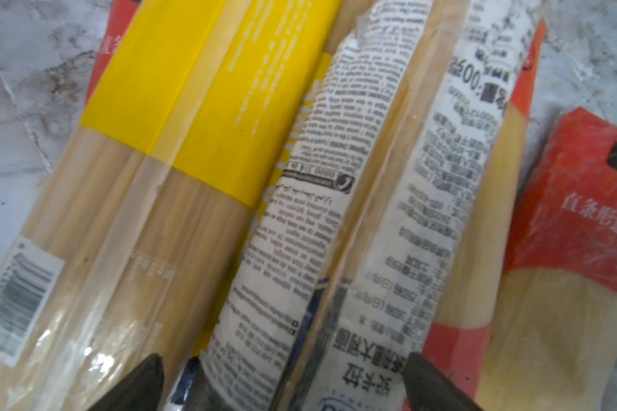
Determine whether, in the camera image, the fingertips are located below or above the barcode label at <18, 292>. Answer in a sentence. In the camera image, the fingertips are below the barcode label at <18, 292>.
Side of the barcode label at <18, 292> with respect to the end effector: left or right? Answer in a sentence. Compared with the jaws, the barcode label at <18, 292> is off to the left.
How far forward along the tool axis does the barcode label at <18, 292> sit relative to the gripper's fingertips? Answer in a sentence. Looking down the gripper's axis, the fingertips are behind the barcode label at <18, 292> by 12 mm.
